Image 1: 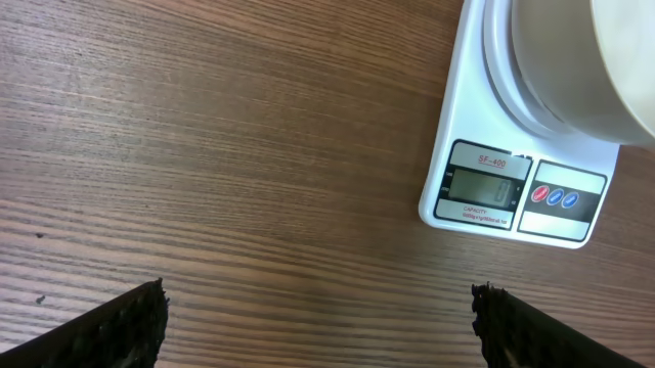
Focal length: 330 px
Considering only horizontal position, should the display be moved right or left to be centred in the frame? Left.
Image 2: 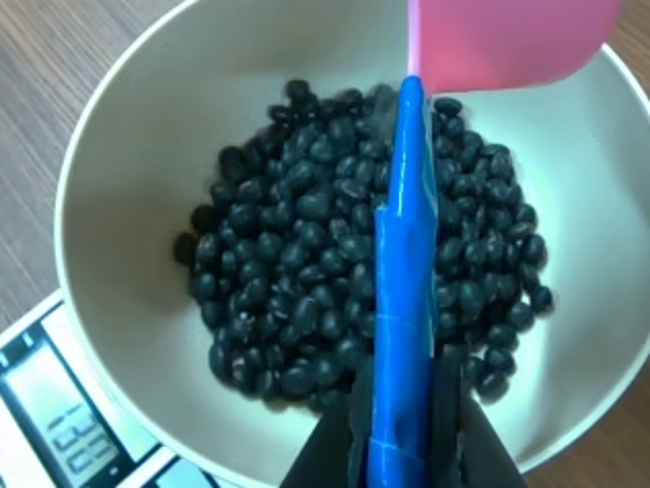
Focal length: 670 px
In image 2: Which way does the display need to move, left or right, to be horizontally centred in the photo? Right.
